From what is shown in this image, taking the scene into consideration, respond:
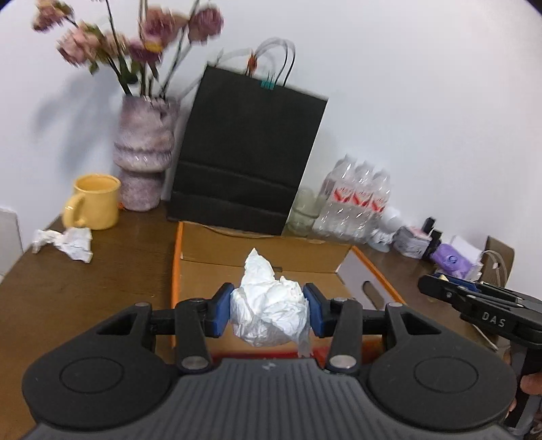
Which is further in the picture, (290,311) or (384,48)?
(384,48)

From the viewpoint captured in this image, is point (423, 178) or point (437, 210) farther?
point (437, 210)

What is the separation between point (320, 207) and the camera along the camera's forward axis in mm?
644

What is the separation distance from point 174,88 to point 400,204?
0.728m

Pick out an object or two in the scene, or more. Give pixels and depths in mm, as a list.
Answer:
- yellow mug (95, 201): 358 mm
- crumpled white tissue (268, 311): 117 mm
- black paper bag (247, 159): 484 mm
- open orange cardboard box (305, 262): 466 mm

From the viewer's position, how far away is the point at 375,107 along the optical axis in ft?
1.894

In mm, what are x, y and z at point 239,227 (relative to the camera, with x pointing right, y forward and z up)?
(-64, 541, -3)

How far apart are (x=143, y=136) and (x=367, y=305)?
0.510 metres

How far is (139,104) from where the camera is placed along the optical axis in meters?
0.378

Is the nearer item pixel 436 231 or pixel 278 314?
pixel 278 314

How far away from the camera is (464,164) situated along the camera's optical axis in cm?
70.6

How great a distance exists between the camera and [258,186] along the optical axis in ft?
1.674

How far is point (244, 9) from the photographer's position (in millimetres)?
415

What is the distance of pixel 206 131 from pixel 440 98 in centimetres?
70.6

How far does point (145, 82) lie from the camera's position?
0.363 metres

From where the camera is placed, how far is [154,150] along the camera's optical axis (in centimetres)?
43.7

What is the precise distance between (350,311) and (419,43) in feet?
2.646

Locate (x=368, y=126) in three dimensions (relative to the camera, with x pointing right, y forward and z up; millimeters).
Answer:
(265, 600, 269)
